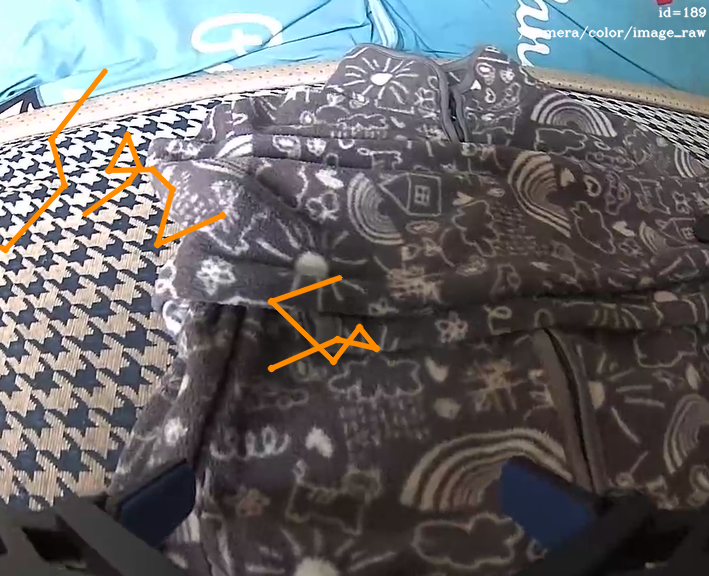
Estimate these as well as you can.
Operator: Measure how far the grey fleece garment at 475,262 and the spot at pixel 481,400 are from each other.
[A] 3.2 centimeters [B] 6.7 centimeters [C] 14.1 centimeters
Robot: [B]
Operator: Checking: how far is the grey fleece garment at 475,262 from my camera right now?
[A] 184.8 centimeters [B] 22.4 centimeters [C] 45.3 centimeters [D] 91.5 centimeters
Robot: [B]
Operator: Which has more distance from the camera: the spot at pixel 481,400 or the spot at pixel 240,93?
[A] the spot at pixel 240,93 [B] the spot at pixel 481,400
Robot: [A]
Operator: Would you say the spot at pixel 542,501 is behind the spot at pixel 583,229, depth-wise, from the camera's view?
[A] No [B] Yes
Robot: [A]
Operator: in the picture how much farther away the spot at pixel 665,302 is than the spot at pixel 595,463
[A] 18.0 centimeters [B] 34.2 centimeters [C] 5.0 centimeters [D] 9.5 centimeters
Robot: [C]
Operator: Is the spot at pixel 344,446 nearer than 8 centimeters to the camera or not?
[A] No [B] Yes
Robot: [A]
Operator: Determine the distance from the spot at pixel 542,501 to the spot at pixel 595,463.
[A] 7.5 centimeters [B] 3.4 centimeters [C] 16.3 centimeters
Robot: [A]
